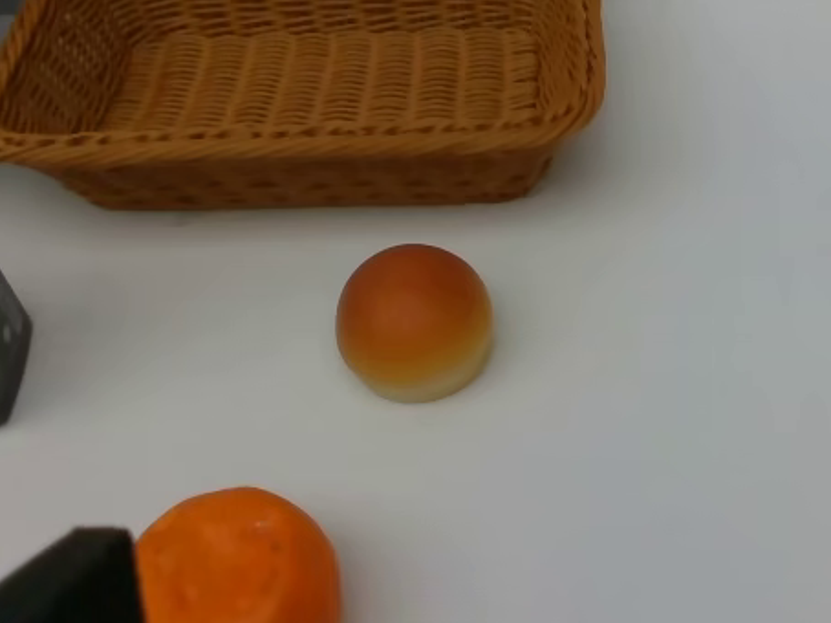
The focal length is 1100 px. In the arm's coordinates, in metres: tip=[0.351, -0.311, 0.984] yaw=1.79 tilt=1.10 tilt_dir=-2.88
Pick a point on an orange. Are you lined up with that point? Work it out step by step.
Orange: at (240, 596)
Going straight down, the gripper lands: below the image
Error right in the image ~ -0.113 m
Error up in the image ~ 0.105 m
Image right, in the arm's axes = (cos(yaw), sin(yaw)) = (cos(1.79), sin(1.79)) = (-0.217, 0.976)
Image up, in the arm's axes = (-sin(yaw), cos(yaw)) = (-0.976, -0.217)
Move = error right * image right + error up * image up = -0.113 * (-0.217, 0.976) + 0.105 * (-0.976, -0.217) = (-0.078, -0.133) m
Target = tip + move = (0.351, -0.311) + (-0.078, -0.133) = (0.273, -0.444) m
Length of the move = sqrt((-0.078)**2 + (-0.133)**2) = 0.154 m
Lined up (within 0.02 m)? 0.154 >= 0.02, so no
